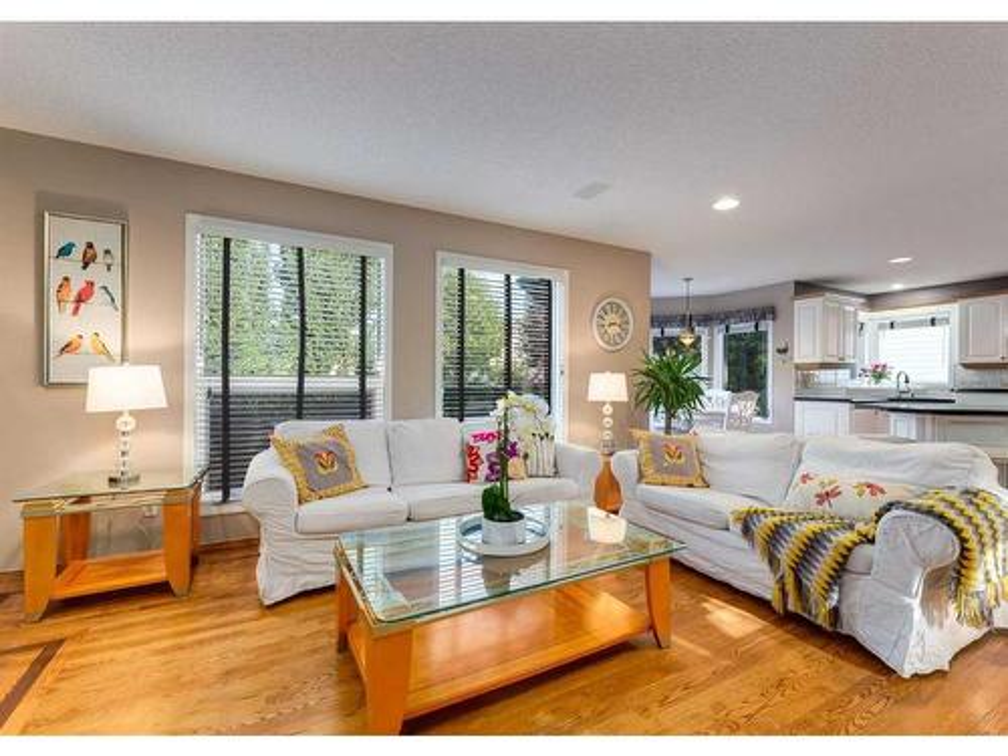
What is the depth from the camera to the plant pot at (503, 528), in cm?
198.5
